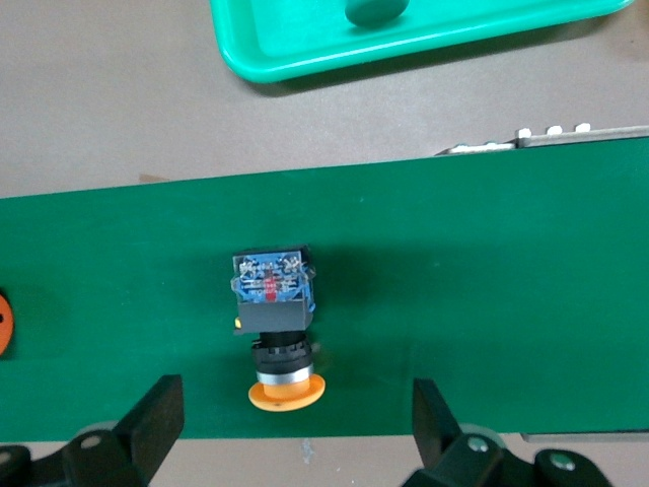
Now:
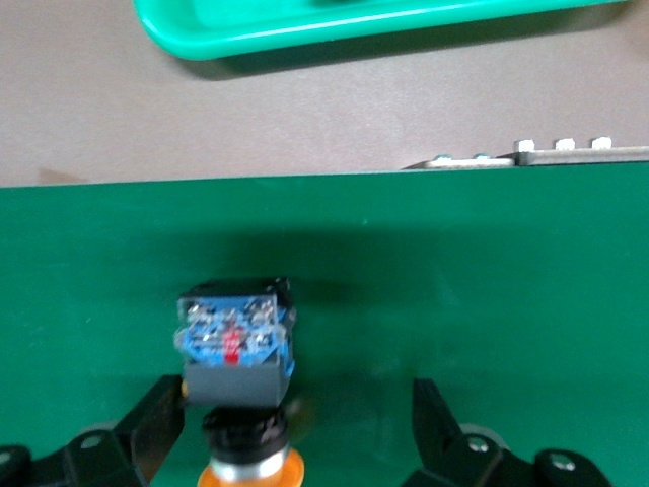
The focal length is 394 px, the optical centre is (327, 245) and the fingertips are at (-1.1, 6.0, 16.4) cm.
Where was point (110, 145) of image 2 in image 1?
[194, 152]
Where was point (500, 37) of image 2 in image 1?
[503, 48]
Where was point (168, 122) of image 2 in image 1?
[240, 131]
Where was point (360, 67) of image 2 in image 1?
[391, 79]
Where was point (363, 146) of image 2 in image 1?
[396, 142]
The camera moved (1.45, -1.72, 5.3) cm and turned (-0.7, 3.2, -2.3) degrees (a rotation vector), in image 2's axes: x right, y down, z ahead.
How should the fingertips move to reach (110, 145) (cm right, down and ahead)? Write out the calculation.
In image 1: (194, 152)
Lens distortion: small
Without the rotation = (194, 152) rotated by (0.7, -3.2, 2.3) degrees = (173, 139)
Shift in x = 173 - 110 = 63 px
Pixels from centre = 173 - 327 = -154 px
Depth = (focal length × move right - pixels from centre × move ahead) / shift = (394 × 1.45 - (-154) × 5.3) / 63 = (571.3 - (-816.2)) / 63 = 1387.5 / 63 = 22.0 cm
Right of the camera ≈ -12.2 cm
Down from the camera ≈ -5.7 cm
Offset = (right, down, depth) - fingertips = (-12.2, -5.7, 22.0) - (-1.1, 6.0, 16.4) = (-11.1, -11.7, 5.6) cm
Between the fingers? no
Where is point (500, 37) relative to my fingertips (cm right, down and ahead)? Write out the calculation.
In image 1: (503, 48)
Lens distortion: small, but the shift is too small to rely on once the turn is undone
Depth ≈ 19.7 cm
Right of the camera ≈ 8.8 cm
Down from the camera ≈ -10.6 cm
Offset = (right, down, depth) - fingertips = (8.8, -10.6, 19.7) - (-1.1, 6.0, 16.4) = (9.9, -16.6, 3.3) cm
Between the fingers? no
